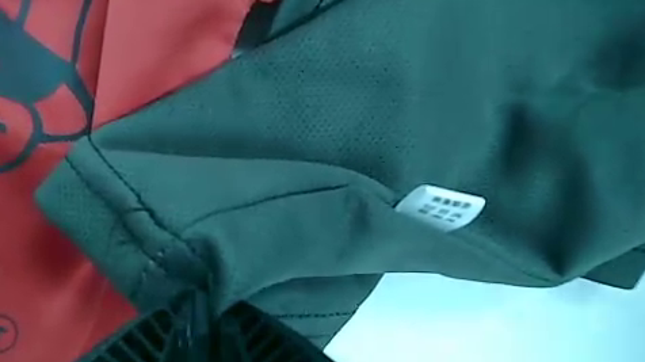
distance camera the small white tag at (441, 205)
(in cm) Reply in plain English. The camera is separated from the small white tag at (441, 205) by 16.0 centimetres.
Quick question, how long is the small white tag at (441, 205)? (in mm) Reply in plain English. The overall length of the small white tag at (441, 205) works out to 22 millimetres.
